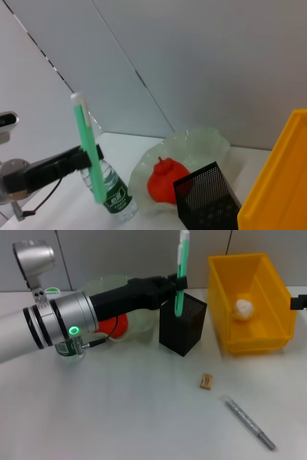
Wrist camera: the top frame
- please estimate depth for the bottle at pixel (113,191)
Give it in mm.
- 553mm
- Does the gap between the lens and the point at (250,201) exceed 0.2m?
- yes
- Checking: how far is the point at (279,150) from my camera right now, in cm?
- 35.5cm
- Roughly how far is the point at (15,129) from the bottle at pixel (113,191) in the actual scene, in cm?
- 47.6cm
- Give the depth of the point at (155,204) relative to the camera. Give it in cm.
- 48.7cm
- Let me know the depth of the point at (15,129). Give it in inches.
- 34.4in
